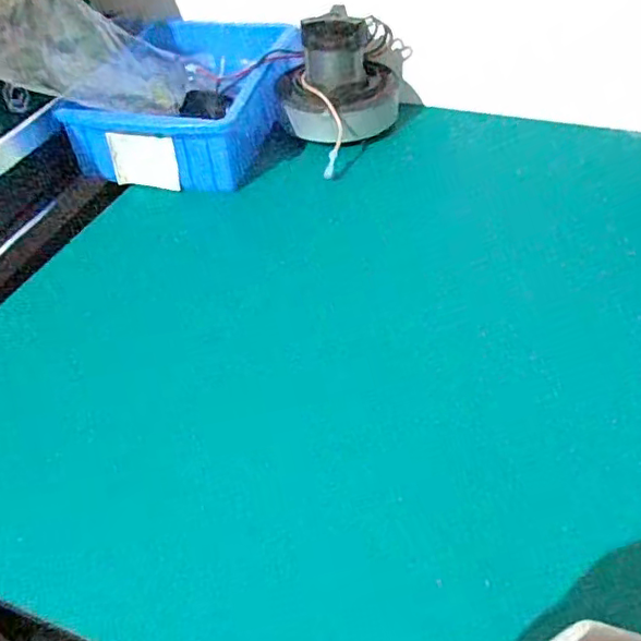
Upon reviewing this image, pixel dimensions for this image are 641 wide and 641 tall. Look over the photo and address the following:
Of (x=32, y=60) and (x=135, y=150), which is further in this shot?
(x=135, y=150)

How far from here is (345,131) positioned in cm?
60.2

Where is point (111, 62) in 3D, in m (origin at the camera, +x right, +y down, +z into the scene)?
(-0.201, -0.248, 0.587)

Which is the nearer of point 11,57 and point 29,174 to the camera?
point 11,57

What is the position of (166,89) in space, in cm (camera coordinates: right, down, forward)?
(-16.2, -24.2, 64.1)

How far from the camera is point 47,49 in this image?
53.0 centimetres

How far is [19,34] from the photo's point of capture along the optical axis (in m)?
0.513

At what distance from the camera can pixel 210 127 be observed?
0.547 metres

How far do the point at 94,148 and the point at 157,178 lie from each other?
63 millimetres

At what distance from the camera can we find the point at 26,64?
20.06 inches

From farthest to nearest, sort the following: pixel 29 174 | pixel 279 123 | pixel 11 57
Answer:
1. pixel 279 123
2. pixel 29 174
3. pixel 11 57

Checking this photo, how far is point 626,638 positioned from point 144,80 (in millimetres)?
608

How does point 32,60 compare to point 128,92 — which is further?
point 128,92

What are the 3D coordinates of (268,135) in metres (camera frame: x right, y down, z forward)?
(-0.054, -0.193, 0.638)

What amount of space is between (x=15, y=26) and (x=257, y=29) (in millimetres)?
295

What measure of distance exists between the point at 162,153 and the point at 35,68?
4.94 inches

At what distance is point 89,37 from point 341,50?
0.238 metres

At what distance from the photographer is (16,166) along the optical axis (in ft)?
1.805

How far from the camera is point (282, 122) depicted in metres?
0.644

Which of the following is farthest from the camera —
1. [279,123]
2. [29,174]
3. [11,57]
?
[279,123]

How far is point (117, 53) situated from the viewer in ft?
1.947

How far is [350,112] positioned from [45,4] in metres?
0.292

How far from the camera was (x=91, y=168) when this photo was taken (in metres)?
0.601
